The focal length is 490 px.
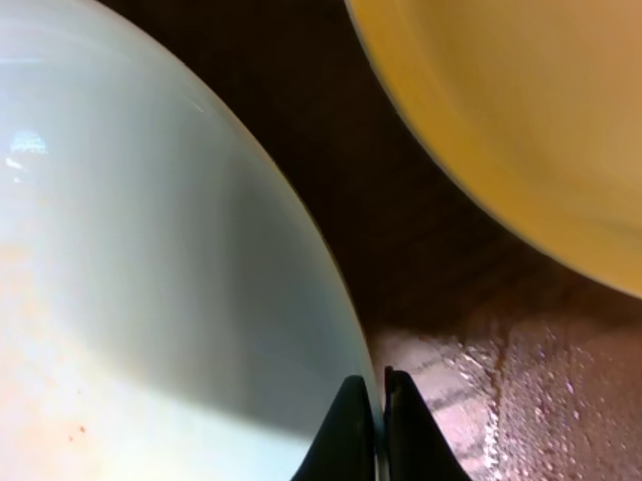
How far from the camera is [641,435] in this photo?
0.370ft

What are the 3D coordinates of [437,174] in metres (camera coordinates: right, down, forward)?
(0.029, -0.016, 0.118)

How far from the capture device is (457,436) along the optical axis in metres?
0.12

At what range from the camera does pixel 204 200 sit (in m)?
0.13

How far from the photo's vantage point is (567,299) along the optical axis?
114mm

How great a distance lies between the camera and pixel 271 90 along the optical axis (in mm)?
126

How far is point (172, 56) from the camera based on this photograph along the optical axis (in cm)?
12.2

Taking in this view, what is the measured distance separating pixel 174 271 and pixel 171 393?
0.03 meters

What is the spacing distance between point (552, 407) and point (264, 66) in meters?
0.11

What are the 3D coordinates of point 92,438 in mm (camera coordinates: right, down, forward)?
(-64, 56, 144)

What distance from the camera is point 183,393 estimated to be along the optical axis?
0.14 m

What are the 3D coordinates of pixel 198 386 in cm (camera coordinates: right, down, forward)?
(-3.3, 3.9, 13.5)

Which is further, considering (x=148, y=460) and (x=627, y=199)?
(x=148, y=460)

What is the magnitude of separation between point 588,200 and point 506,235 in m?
0.02

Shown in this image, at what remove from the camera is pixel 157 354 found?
137 millimetres

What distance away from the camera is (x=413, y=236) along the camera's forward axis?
0.12m

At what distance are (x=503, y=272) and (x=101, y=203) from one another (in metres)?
0.11

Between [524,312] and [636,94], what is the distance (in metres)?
0.06
